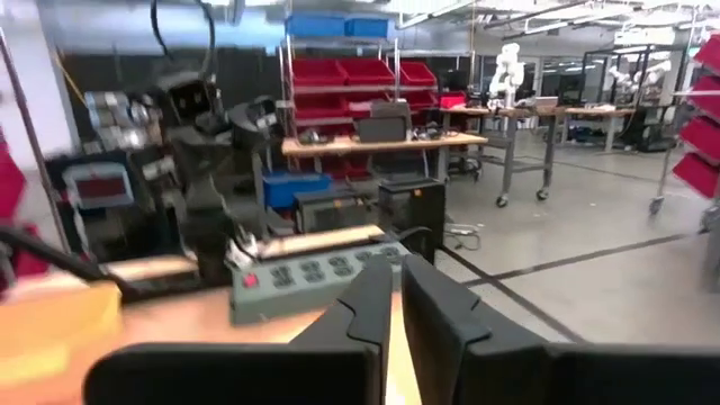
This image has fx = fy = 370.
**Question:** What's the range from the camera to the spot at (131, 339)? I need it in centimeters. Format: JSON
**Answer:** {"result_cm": 51.7}

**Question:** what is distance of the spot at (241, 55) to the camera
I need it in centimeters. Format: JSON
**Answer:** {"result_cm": 348.4}

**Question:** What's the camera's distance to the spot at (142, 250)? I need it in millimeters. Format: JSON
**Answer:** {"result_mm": 2415}

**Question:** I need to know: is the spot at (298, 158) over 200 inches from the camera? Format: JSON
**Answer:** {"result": false}

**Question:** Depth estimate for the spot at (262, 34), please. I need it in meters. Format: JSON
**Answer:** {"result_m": 3.773}

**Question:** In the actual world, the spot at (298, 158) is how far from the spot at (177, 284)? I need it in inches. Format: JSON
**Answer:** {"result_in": 92.9}

